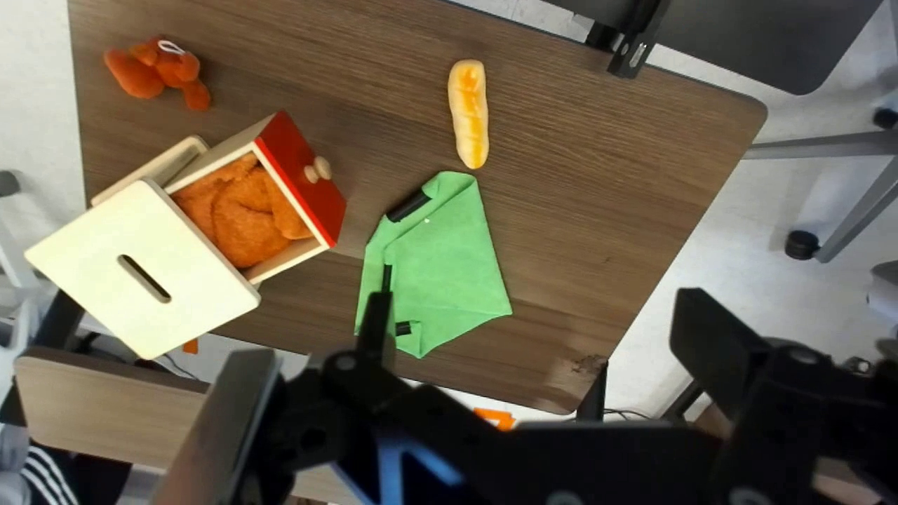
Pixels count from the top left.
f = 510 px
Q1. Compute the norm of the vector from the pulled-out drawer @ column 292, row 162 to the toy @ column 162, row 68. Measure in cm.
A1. It's about 14.9 centimetres.

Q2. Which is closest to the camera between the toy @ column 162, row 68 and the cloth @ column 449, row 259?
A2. Closer: the toy

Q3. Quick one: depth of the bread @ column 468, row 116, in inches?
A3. 18.3 inches or so.

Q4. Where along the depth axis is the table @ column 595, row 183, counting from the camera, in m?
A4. Close to 0.522 metres.

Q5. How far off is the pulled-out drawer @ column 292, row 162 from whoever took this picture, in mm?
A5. It's 455 millimetres away.

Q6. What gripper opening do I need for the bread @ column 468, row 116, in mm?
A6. My estimate is 33 millimetres.

